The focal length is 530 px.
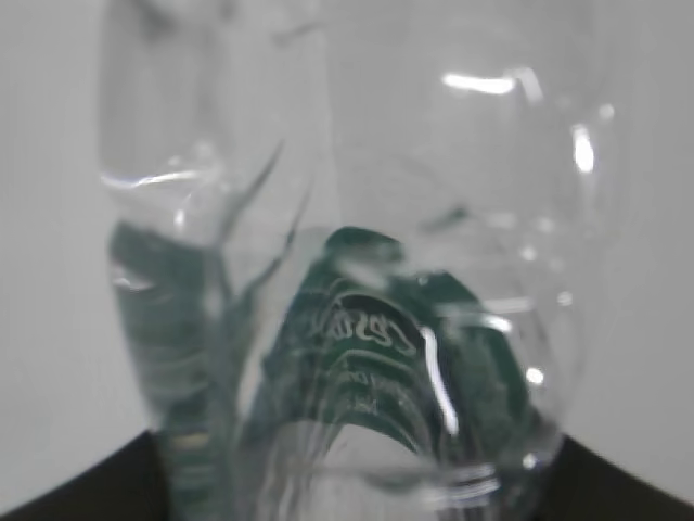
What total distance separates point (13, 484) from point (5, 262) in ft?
0.337

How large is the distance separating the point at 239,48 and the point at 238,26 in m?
0.013

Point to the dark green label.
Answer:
(369, 347)

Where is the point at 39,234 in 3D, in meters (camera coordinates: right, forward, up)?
(-0.156, 0.271, 0.003)

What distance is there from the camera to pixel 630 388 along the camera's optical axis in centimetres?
31.0

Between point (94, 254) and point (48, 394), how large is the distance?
3.22 inches

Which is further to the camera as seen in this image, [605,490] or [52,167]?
[52,167]

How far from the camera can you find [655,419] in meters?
0.308

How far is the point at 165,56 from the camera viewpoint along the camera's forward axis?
0.335 metres

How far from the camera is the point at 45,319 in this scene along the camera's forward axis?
0.273 metres

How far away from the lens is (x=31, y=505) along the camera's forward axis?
62mm

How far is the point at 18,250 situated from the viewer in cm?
25.6

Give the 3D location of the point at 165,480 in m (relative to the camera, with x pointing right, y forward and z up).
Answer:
(-0.023, 0.067, -0.030)

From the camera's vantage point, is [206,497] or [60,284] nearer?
[206,497]

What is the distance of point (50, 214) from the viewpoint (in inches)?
11.01

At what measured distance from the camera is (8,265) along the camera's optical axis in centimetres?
25.0

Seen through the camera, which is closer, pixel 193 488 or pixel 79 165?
pixel 193 488
